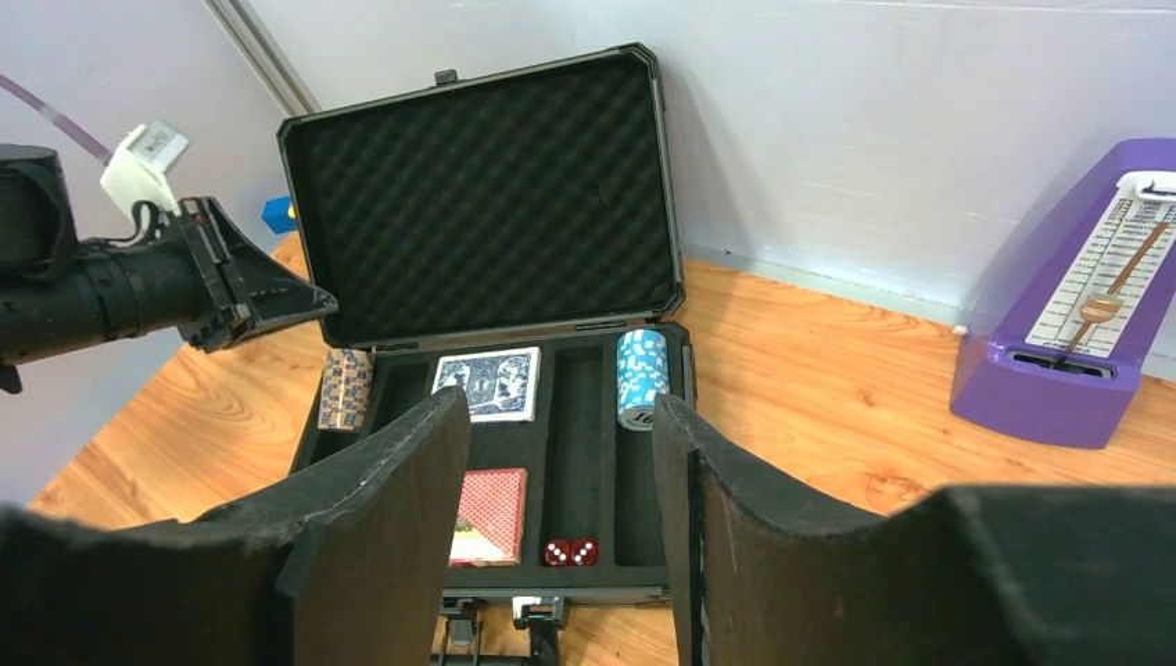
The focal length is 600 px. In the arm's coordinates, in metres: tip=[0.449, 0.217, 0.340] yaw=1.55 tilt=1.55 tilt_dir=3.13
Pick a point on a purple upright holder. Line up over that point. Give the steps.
Purple upright holder: pixel (1082, 333)
Where the gripper would land: (688, 646)
Gap right in the picture: about 0.260 m
Gap up in the picture: about 0.139 m
Picture right, in the arm's axes = (cos(yaw), sin(yaw)) = (cos(1.55), sin(1.55)) = (0.021, 1.000)
Picture up, in the arm's axes = (-sin(yaw), cos(yaw)) = (-1.000, 0.021)
Move = gap right * picture right + gap up * picture up = 0.260 * (0.021, 1.000) + 0.139 * (-1.000, 0.021) = (-0.134, 0.263) m
Target = tip + move = (0.449, 0.217) + (-0.134, 0.263) = (0.315, 0.480) m
Distance to move = sqrt((-0.134)^2 + 0.263^2) = 0.295 m
Lined up to begin with (within 0.02 m)? 0.295 >= 0.02, so no
